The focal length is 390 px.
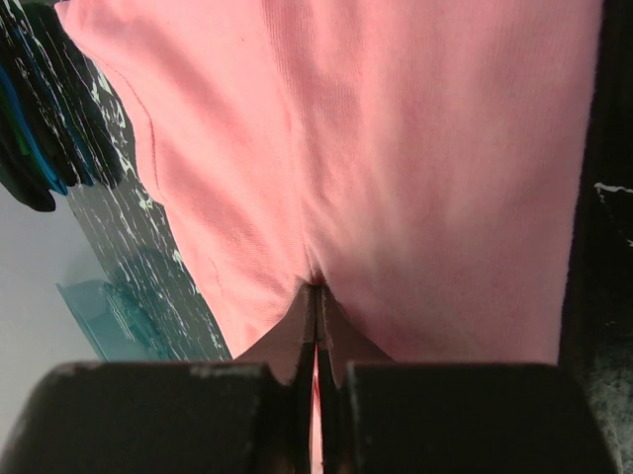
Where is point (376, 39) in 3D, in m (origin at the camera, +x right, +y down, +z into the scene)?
(0.012, -0.042, 0.079)

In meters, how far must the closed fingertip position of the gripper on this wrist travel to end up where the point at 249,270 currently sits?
0.030

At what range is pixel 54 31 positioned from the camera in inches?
10.82

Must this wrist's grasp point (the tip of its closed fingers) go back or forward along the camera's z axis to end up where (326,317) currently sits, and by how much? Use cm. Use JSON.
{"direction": "back", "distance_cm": 4.2}

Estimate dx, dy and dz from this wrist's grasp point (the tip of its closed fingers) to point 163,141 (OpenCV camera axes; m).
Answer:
(-0.072, -0.067, 0.033)

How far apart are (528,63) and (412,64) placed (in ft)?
0.070

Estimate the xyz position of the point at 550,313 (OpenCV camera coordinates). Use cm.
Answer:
(5.0, 1.6, 8.3)

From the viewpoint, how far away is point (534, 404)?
0.103ft

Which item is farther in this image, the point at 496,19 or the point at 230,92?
the point at 230,92

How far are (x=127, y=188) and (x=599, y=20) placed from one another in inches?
13.16

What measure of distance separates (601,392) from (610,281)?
0.096 feet

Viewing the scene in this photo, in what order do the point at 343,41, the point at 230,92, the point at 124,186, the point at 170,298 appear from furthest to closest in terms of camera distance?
the point at 170,298 > the point at 124,186 > the point at 230,92 > the point at 343,41

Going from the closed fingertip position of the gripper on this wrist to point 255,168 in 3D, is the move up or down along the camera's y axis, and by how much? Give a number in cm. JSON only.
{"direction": "up", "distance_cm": 4.4}

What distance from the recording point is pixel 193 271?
0.234 meters

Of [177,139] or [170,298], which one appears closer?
[177,139]

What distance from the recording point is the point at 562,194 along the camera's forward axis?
71mm

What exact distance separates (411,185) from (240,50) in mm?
69

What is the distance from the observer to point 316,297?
0.128 m

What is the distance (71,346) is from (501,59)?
93.9 cm

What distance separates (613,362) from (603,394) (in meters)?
0.010

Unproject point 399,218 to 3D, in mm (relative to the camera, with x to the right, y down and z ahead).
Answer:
(19, -6, 96)

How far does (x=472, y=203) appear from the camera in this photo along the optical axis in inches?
3.17

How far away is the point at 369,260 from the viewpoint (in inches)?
4.33

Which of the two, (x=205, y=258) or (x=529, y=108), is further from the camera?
(x=205, y=258)

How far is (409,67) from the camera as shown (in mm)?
77

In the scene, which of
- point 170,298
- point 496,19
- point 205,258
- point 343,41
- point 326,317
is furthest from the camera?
point 170,298

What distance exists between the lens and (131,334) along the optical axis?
0.712 meters
